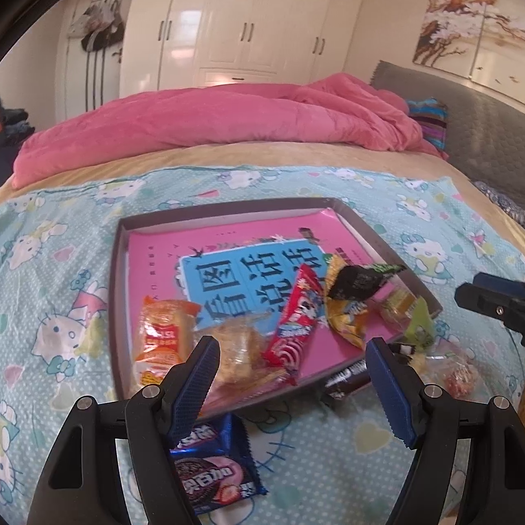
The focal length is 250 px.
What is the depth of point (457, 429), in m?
0.053
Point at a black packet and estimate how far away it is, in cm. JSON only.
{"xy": [358, 281], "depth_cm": 20.9}
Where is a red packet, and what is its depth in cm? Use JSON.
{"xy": [296, 325], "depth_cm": 19.5}
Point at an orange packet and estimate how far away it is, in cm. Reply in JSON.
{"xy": [161, 334], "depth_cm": 15.9}
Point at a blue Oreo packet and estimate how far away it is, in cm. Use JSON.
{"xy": [210, 472], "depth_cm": 10.3}
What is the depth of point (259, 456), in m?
0.139
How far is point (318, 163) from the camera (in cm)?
53.4
